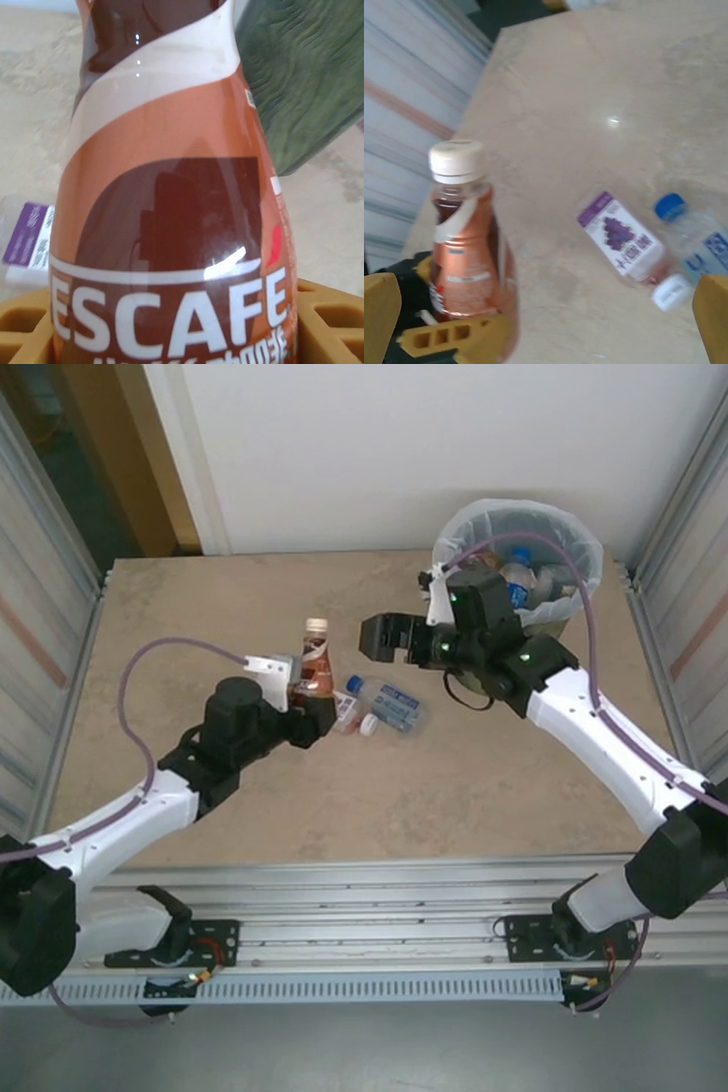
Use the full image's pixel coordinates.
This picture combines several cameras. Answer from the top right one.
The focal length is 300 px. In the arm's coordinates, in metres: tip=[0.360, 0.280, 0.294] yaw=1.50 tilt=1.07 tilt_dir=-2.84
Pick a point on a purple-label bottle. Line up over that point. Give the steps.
Purple-label bottle: at (626, 242)
Going straight down, the gripper lands at: (702, 323)
Offset right in the image ≈ -0.054 m
Offset up in the image ≈ 0.080 m
Image right, in the arm's axes = (cos(yaw), sin(yaw)) = (cos(1.50), sin(1.50)) = (0.071, 0.997)
Image up, in the arm's axes = (-sin(yaw), cos(yaw)) = (-0.997, 0.071)
Move = offset right × image right + offset up × image up = -0.054 × (0.071, 0.997) + 0.080 × (-0.997, 0.071) = (-0.084, -0.048) m
Target = tip + move = (0.360, 0.280) + (-0.084, -0.048) = (0.276, 0.232) m
Length of the move = √((-0.084)² + (-0.048)²) = 0.097 m
Lined up before moving (within 0.02 m)? 0.097 ≥ 0.02, so no
